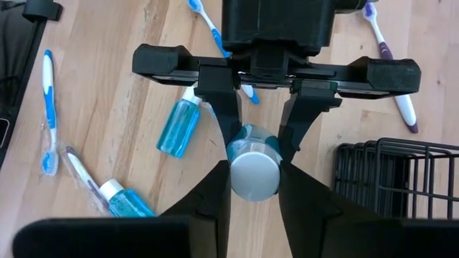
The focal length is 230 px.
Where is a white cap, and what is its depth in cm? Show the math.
Location: (110, 187)
Endpoints: (103, 194), (118, 182)
Size in pixels = √((118 - 103)² + (194 - 182)²) = 19 px
Physical size ≈ 2.2 cm
Depth = focal length · physical size / size in pixels = 230 · 2.2 / 19 = 26.6 cm
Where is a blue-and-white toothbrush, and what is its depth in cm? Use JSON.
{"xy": [50, 160], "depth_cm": 29.5}
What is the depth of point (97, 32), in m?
0.34
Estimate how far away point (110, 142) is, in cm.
31.0
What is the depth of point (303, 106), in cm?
14.4
